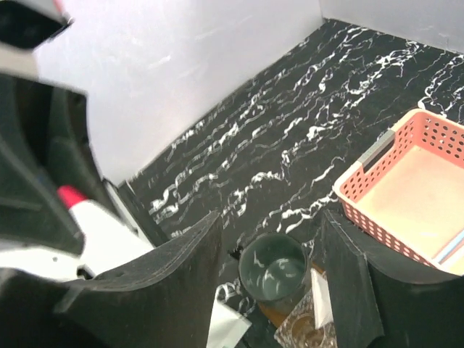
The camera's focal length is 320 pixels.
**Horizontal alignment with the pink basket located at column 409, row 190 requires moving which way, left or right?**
Right

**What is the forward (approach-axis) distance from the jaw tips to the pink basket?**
Approx. 23.2 cm

